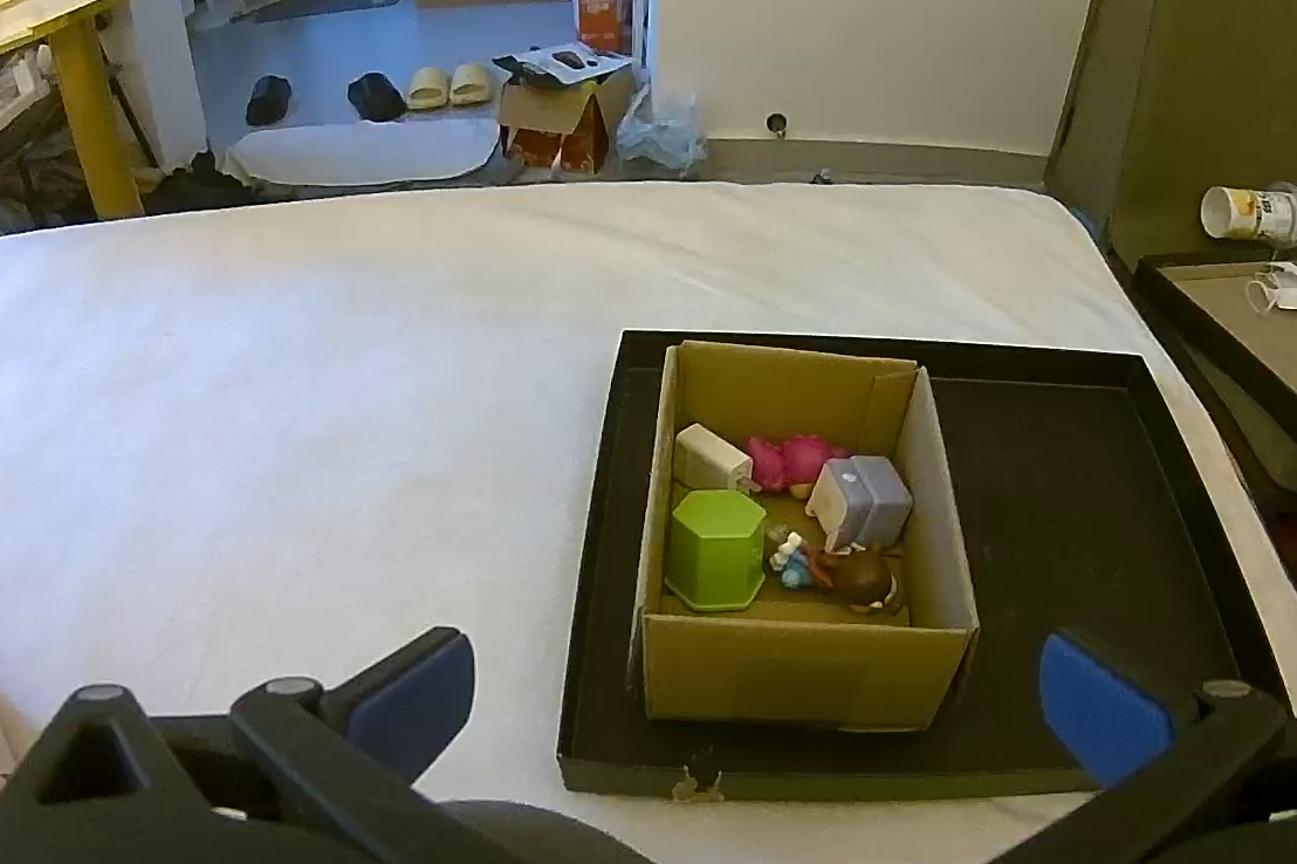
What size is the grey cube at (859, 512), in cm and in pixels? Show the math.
True span ≈ 5.1 cm
Edges: (853, 457), (864, 548)
Span in the image = √((864 − 853)² + (548 − 457)²) = 92 px
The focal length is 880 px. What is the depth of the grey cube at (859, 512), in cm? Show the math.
Distance from the camera = focal length × true span ÷ span in the image = 880 × 5.1 ÷ 92 = 48.8 cm
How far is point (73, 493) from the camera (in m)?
0.476
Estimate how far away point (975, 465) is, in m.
0.571
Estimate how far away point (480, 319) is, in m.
0.641
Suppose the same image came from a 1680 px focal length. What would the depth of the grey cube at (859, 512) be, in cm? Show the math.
Distance from the camera = focal length × true span ÷ span in the image = 1680 × 5.1 ÷ 92 = 93.1 cm
